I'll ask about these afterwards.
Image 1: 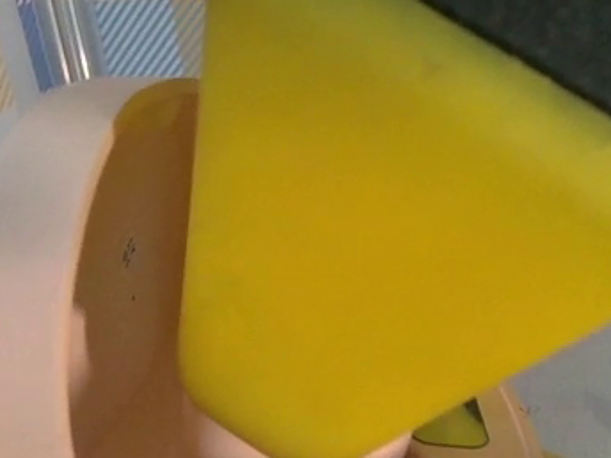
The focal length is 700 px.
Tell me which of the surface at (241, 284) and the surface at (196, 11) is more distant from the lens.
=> the surface at (196, 11)
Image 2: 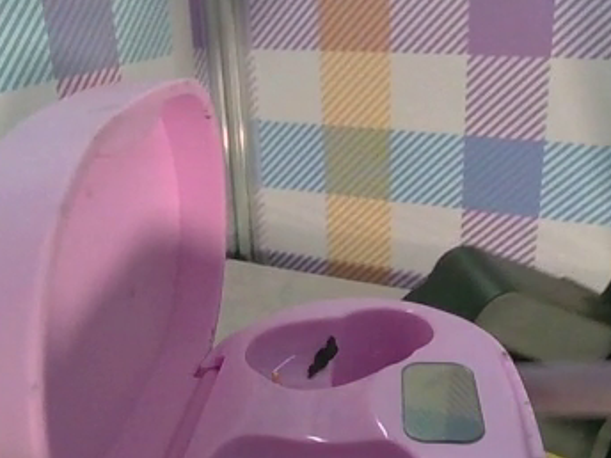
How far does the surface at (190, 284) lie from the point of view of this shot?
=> 98 mm
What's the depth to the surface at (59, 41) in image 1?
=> 731 mm
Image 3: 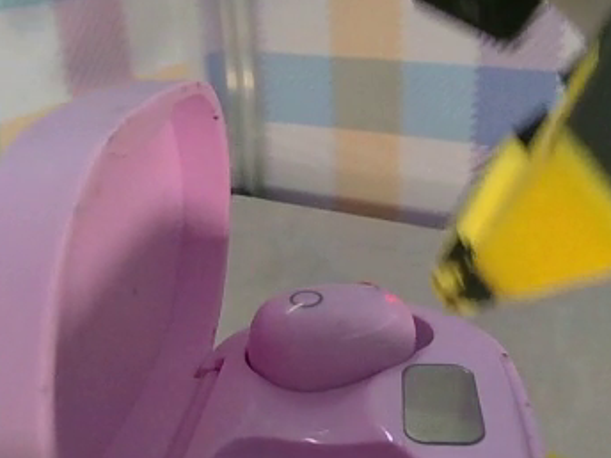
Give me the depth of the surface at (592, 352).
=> 536 mm
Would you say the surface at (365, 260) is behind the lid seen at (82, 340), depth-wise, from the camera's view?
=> yes
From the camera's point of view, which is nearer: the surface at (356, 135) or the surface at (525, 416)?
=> the surface at (525, 416)
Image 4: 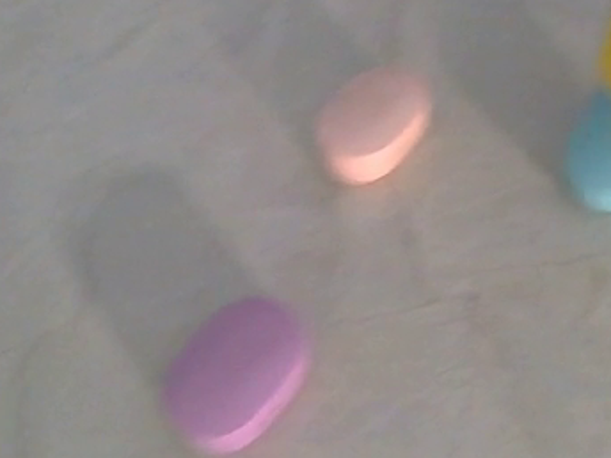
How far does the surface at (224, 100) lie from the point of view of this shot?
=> 365 mm
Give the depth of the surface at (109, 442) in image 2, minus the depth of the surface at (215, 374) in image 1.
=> 21 mm
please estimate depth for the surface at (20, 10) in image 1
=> 706 mm
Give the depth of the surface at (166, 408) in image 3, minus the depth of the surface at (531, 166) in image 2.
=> -669 mm
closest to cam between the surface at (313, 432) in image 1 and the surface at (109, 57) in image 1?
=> the surface at (313, 432) in image 1
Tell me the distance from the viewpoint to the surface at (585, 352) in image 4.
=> 265 mm
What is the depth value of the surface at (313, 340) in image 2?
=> 96 mm
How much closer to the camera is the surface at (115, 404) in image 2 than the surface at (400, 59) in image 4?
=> 289 mm
